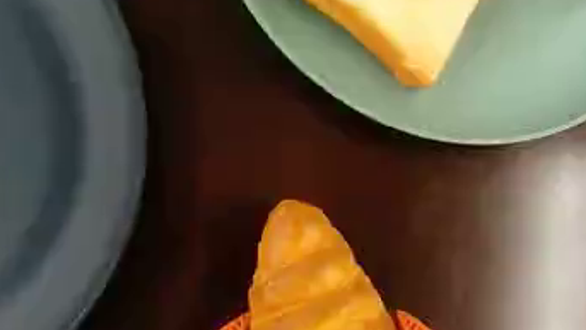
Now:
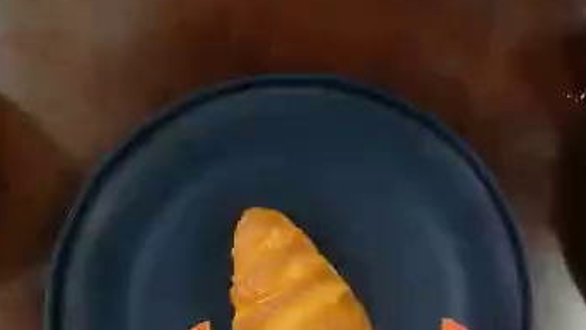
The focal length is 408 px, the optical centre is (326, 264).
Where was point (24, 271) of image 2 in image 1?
out of view
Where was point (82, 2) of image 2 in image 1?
out of view
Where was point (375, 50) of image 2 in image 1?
out of view
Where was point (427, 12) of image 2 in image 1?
out of view
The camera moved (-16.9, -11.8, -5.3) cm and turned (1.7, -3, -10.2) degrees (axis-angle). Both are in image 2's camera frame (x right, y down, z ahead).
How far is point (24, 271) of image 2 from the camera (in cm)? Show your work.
In image 1: out of view, so can't triangulate
Depth by eye ≈ 21.7 cm
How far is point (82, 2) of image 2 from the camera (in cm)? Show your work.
In image 1: out of view, so can't triangulate
Depth by eye ≈ 21.2 cm
